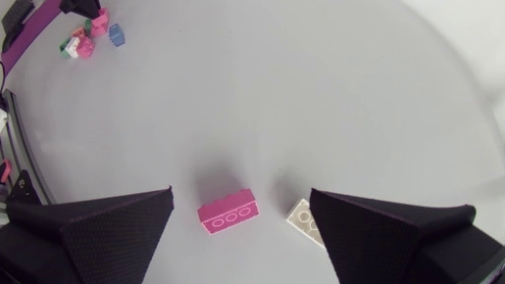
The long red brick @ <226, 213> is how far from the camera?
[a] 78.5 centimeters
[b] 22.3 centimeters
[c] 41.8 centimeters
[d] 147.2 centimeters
b
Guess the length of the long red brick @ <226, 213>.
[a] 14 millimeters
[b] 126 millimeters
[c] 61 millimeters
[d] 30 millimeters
c
